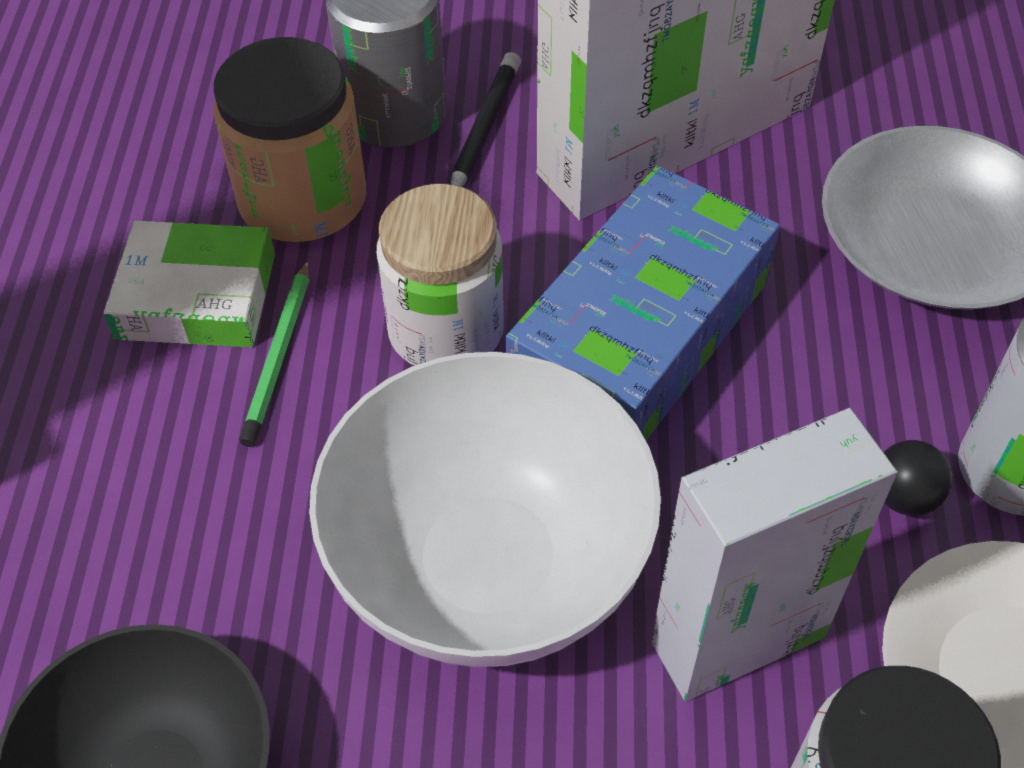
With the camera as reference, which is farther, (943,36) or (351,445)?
(943,36)

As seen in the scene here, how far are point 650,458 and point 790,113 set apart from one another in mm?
359

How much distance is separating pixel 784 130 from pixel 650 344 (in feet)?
0.87

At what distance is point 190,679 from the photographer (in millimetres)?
690

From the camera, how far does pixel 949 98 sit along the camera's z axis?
0.96m

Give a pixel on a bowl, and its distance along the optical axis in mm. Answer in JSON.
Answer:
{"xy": [485, 508], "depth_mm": 762}

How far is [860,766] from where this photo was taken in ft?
1.79

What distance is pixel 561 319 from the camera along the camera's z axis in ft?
2.54

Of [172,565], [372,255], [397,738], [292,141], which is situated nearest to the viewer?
[397,738]

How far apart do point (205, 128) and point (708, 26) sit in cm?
36.6

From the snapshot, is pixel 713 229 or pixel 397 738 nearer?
pixel 397 738

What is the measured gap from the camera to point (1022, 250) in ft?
2.83

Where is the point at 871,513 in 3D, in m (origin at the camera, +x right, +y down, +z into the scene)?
(0.163, 0.059, 0.602)

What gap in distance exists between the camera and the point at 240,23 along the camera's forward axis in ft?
3.32

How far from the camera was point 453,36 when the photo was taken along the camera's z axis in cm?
100.2

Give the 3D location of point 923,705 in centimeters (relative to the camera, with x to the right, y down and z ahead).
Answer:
(17.3, 13.5, 55.9)

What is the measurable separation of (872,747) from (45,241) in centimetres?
62.3

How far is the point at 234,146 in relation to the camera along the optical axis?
0.82 metres

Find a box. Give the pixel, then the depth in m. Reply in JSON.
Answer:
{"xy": [191, 284], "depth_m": 0.829}
